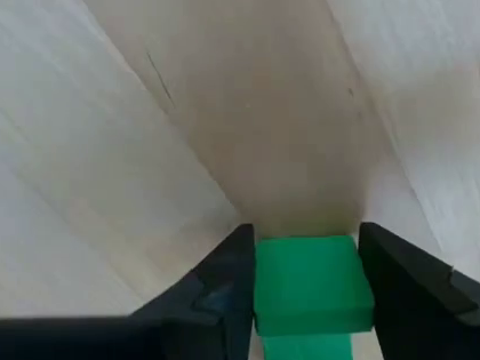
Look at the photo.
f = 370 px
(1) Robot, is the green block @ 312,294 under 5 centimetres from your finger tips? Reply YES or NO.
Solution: YES
